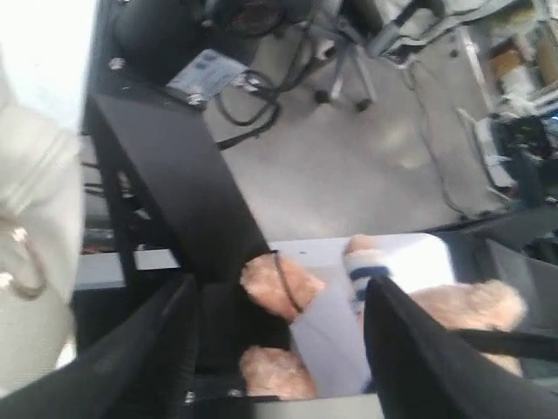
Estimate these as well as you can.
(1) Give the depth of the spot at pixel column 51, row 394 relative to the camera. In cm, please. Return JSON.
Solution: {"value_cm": 6.4}
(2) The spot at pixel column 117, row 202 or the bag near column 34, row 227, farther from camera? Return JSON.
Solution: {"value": "spot at pixel column 117, row 202"}
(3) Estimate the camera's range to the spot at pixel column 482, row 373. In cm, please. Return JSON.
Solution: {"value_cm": 7.2}
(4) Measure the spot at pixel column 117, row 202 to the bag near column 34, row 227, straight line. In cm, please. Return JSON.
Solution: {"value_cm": 24.6}
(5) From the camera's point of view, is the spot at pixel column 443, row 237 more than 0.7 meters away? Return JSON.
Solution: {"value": false}
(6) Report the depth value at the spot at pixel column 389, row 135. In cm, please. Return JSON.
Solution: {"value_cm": 242.0}
